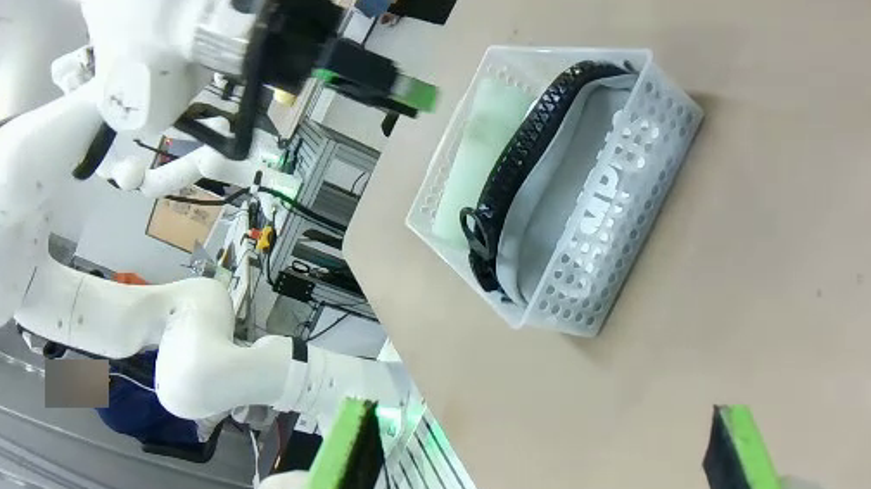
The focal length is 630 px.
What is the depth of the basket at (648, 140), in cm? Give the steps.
True span ≈ 21.3 cm
Opposite edges: (486, 302), (613, 48)
Apparent span = √((613 - 486)² + (302 - 48)²) = 284 px
Distance from the camera = focal length · true span / apparent span = 630 · 21.3 / 284 = 47.2 cm
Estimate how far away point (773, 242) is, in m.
0.361
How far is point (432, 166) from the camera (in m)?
0.664
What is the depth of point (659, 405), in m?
0.388
